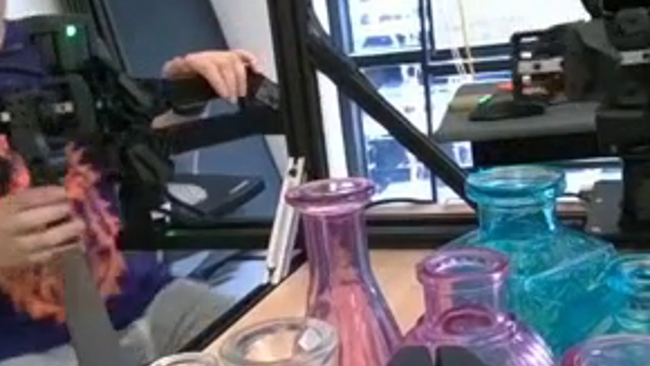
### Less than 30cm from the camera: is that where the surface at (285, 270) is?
nope

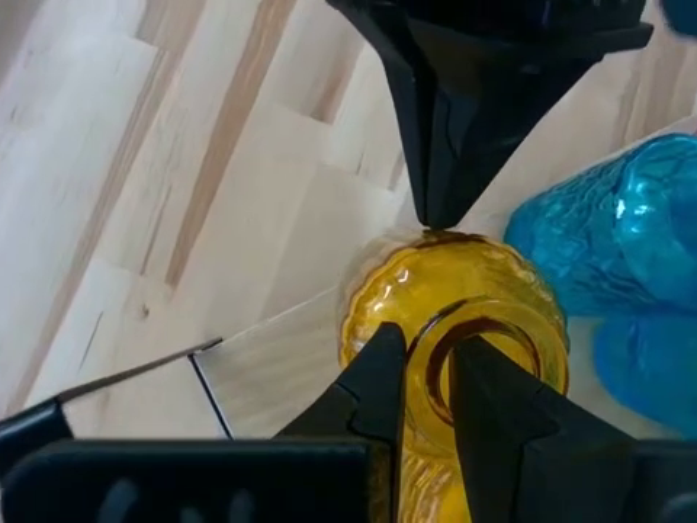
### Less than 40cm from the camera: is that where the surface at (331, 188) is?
yep

